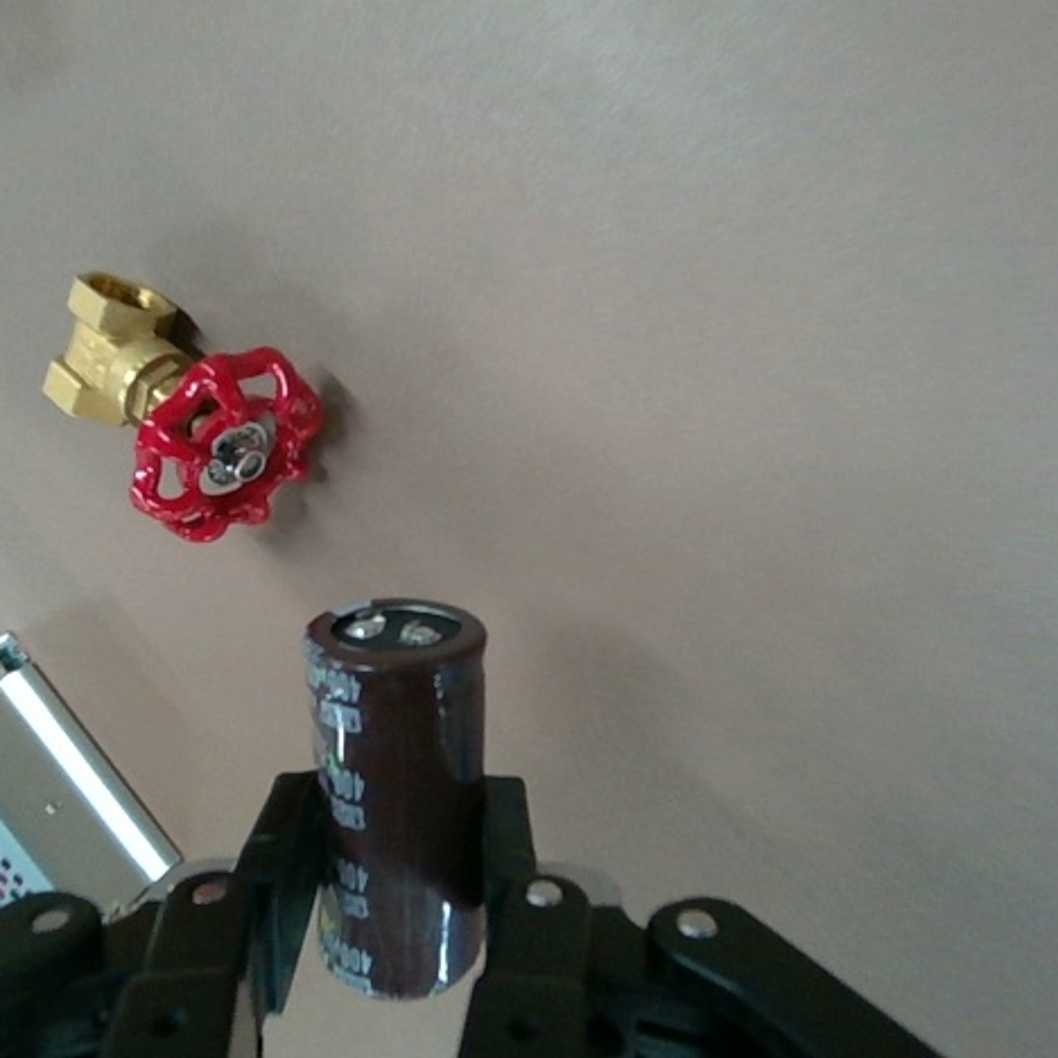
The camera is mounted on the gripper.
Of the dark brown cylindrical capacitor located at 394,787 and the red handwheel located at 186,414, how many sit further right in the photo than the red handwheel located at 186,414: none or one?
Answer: One.
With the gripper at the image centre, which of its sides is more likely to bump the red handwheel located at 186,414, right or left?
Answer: Left.
